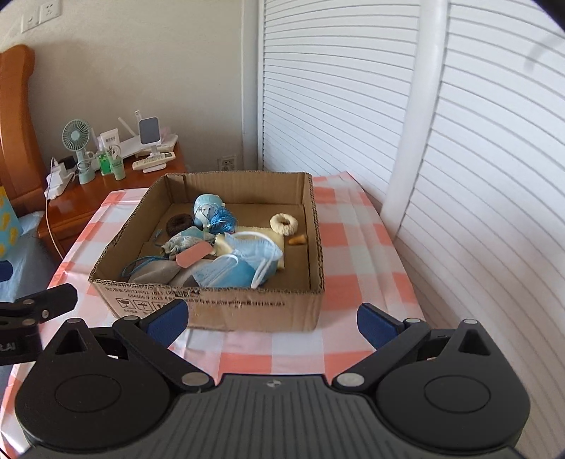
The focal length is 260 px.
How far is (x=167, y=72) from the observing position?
2.452ft

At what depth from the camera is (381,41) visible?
1.113 feet

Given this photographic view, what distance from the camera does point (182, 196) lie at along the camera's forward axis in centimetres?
44.4

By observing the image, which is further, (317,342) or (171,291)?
(317,342)

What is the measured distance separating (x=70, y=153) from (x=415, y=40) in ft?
3.567

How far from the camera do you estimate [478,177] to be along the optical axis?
0.823 ft

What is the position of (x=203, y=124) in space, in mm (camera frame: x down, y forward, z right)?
(-465, 944, -280)

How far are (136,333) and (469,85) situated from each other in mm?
387

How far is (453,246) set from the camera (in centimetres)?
31.7

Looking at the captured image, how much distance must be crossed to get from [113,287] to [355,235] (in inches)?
13.59

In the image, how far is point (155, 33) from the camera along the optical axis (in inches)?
24.67

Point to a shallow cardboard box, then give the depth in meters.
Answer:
(219,307), 0.247 meters

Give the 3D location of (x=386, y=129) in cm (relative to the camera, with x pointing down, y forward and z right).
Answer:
(-20.8, 42.4, 20.6)

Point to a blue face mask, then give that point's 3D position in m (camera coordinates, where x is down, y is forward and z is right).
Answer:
(240, 268), at (0.029, 0.290, -0.038)

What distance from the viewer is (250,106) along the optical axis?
0.945 meters

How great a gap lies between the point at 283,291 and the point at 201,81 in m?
0.918

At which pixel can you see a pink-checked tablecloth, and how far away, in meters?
(353, 247), 0.385 meters

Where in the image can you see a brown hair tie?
(178, 223)

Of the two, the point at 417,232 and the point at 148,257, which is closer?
the point at 148,257

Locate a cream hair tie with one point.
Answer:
(284,223)

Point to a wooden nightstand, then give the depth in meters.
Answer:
(88, 191), 0.636 meters

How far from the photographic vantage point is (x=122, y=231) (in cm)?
30.6

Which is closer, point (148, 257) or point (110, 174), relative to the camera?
point (148, 257)
